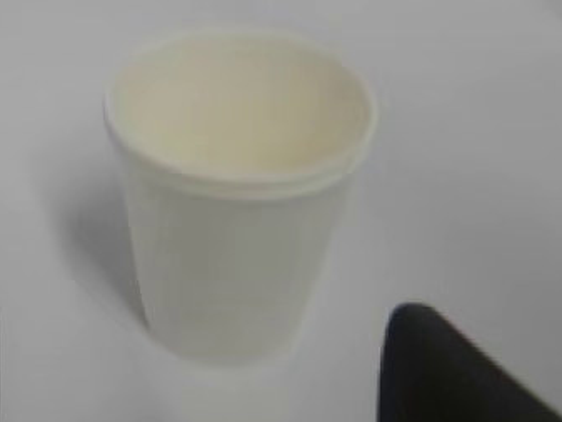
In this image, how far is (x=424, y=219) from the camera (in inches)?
11.96

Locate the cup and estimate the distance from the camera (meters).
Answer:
(239, 190), 0.188 meters

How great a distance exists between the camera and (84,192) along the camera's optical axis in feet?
0.973

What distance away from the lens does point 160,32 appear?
39.3 cm

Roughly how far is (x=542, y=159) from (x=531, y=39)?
10.2cm

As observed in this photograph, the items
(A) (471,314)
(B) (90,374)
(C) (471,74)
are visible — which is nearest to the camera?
(B) (90,374)

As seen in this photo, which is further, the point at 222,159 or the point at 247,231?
the point at 222,159

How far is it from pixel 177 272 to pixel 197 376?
0.130 ft

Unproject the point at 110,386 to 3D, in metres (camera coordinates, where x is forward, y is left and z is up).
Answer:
(0.235, 0.048, -0.049)

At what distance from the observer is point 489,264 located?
0.289 meters

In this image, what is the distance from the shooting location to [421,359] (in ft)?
0.352

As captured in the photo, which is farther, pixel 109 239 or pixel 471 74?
pixel 471 74

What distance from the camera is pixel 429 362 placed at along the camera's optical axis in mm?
105

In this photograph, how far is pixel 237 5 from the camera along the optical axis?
16.54 inches

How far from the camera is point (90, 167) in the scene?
308 mm

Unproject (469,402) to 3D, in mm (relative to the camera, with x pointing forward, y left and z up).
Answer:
(96, -20, -21)

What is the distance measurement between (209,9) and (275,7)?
0.035 metres
